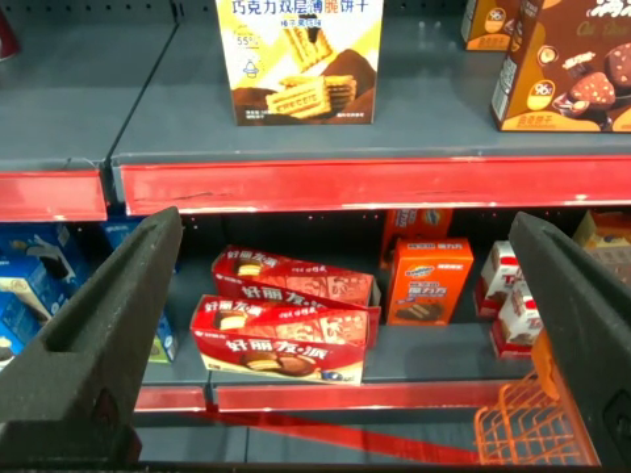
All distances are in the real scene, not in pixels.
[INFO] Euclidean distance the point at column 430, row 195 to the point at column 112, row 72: 34 cm
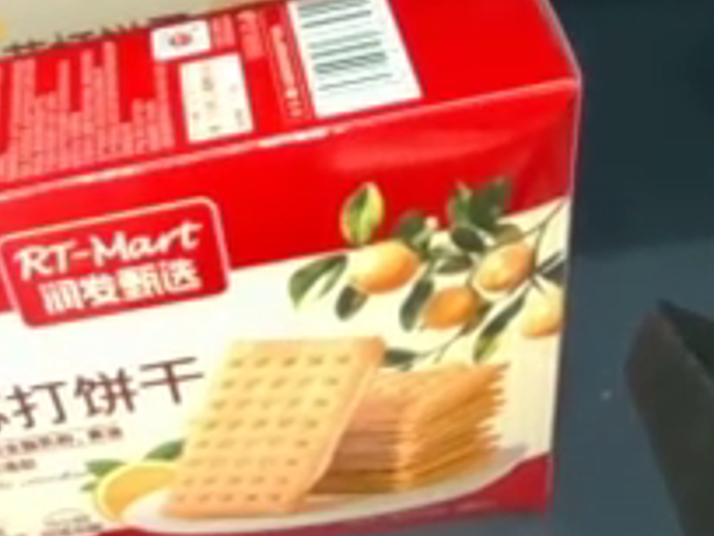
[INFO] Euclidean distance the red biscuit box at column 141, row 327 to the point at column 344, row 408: 6 cm
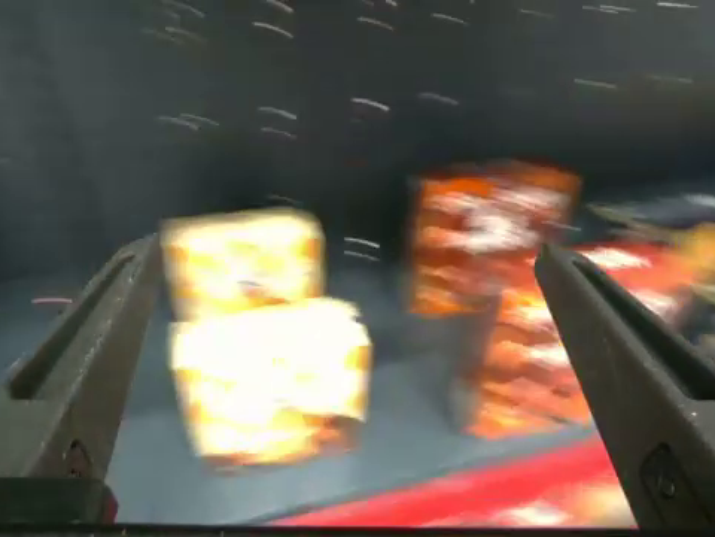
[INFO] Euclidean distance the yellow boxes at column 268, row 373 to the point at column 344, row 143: 28 cm
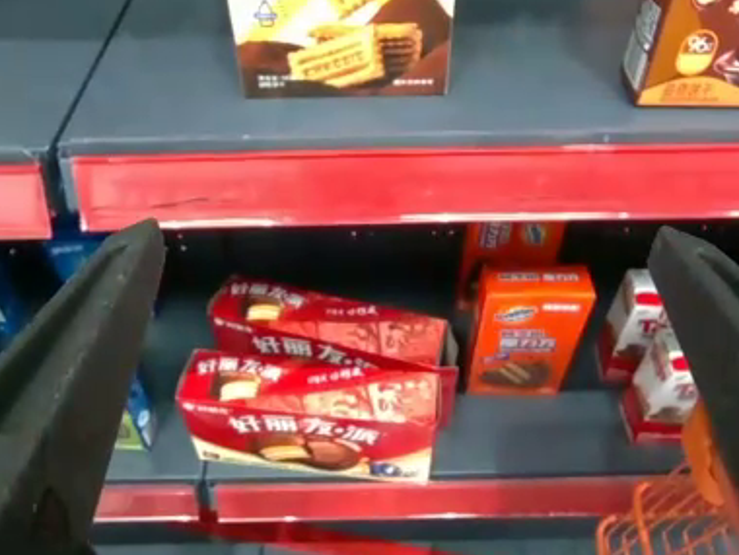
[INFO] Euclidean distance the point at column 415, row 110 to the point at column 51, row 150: 20 cm
